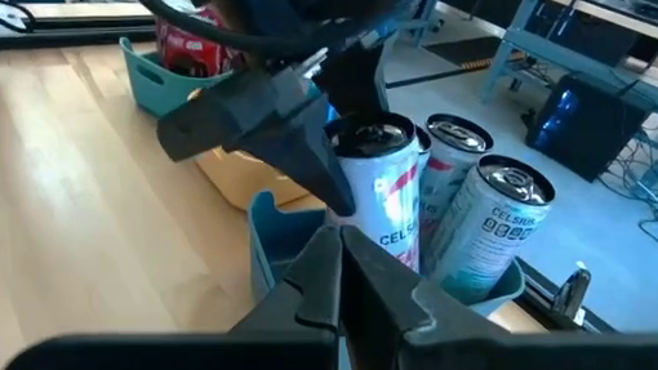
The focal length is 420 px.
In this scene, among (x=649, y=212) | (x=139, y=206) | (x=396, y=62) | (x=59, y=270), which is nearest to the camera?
(x=59, y=270)

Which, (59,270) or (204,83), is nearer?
(59,270)

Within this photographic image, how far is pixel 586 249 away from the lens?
1997 millimetres

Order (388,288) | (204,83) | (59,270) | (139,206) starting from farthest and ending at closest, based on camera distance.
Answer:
1. (204,83)
2. (139,206)
3. (59,270)
4. (388,288)

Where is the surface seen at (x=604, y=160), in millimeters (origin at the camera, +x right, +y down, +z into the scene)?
(1584, -143, 2502)

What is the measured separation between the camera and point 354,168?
0.774ft

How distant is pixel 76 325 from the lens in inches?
11.71

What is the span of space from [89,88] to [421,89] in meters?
2.793

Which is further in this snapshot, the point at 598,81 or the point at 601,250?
the point at 598,81

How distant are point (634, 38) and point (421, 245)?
2.892m

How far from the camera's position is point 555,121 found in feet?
8.717

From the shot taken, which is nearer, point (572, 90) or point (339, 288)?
point (339, 288)

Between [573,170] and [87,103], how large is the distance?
2759 mm

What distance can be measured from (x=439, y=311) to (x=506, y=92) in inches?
147.36

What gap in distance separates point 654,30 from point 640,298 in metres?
1.503

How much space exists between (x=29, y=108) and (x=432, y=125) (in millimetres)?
469

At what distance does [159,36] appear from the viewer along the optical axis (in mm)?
495

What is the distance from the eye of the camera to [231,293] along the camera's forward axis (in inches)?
13.90

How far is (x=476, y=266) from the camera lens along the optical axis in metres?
0.310

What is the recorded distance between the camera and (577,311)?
15.72 inches

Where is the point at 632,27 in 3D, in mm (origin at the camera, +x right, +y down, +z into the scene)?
(1687, -877, 2403)

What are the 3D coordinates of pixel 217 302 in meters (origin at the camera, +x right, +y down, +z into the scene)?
(-0.092, 0.097, 0.343)

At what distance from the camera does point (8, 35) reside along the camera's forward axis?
57.4cm
